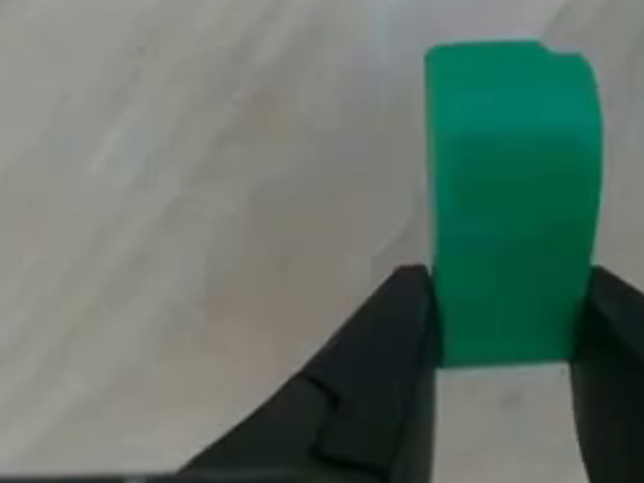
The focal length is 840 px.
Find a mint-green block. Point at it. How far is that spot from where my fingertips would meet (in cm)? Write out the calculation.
Where the fingertips would meet: at (497, 296), depth ≈ 11.0 cm
Mint-green block: at (512, 123), depth ≈ 8.8 cm
Ahead = object depth − fingertip depth = 8.8 − 11.0 = -2.2 cm
Right of the fingertips ≈ 0.0 cm
Down from the fingertips ≈ -2.2 cm
Straight-line distance = √(ahead² + right² + down²) = √((-2.2)² + 0.0² + (-2.2)²) = 3.1 cm
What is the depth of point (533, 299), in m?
0.098
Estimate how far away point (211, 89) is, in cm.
12.6
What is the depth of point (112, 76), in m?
0.123
